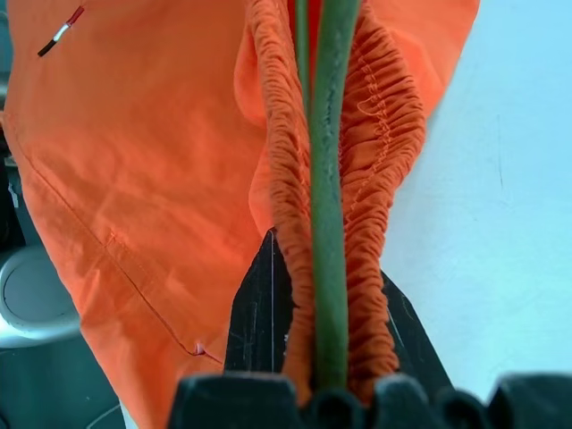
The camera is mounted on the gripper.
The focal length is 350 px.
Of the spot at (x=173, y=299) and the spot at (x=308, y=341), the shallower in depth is the spot at (x=308, y=341).
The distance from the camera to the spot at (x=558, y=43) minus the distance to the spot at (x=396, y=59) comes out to 5.8 inches.
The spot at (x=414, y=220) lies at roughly 8.8 inches from the camera.
